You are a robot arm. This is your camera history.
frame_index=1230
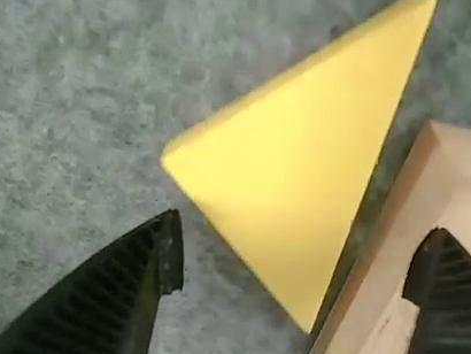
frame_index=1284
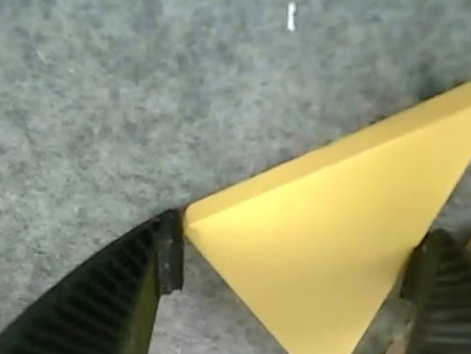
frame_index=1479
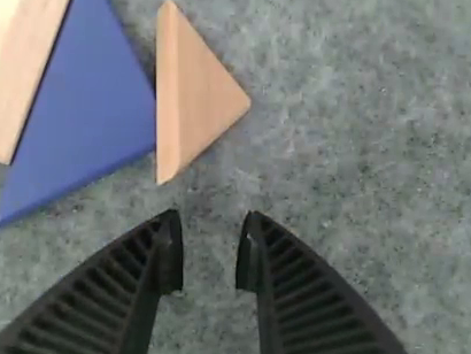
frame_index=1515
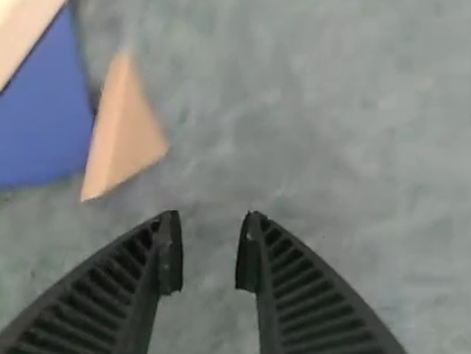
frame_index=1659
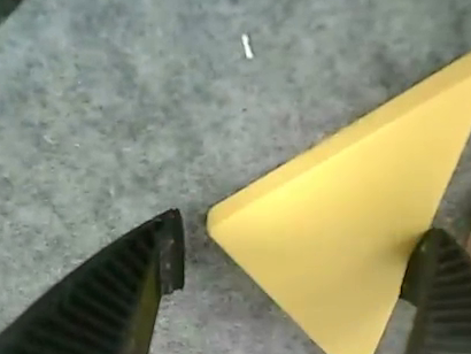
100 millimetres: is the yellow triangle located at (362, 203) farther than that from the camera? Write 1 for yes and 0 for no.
1
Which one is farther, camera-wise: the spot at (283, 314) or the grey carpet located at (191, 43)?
My answer is the spot at (283, 314).
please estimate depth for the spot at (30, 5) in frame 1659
Somewhere near 104 millimetres.
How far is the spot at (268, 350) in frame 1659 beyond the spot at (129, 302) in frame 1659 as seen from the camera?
The spot at (268, 350) in frame 1659 is farther by 68 millimetres.
